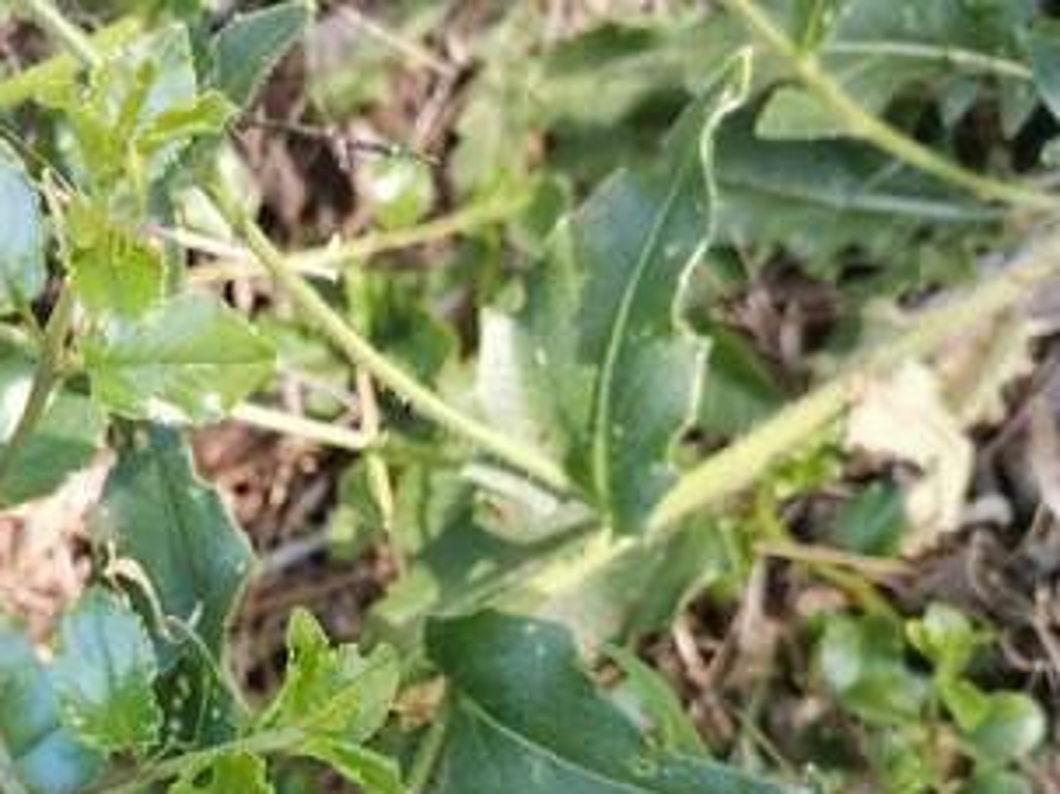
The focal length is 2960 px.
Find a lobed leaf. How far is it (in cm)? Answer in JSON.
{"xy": [631, 316], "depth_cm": 39.7}
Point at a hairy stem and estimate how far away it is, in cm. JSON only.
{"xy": [390, 365], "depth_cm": 38.0}
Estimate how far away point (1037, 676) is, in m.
0.441
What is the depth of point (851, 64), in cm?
43.6
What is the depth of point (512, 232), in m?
0.459
